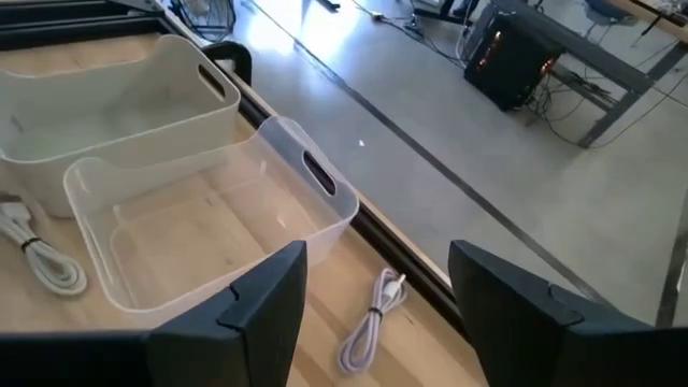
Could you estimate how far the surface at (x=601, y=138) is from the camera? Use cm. 267.0 centimeters
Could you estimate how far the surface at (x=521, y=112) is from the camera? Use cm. 260.8 centimeters
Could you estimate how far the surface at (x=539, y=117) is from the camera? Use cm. 263.6 centimeters
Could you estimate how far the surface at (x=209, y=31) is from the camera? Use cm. 197.0 centimeters
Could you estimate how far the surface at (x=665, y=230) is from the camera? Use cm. 212.1 centimeters
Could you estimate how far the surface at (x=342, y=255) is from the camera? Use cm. 36.3 centimeters
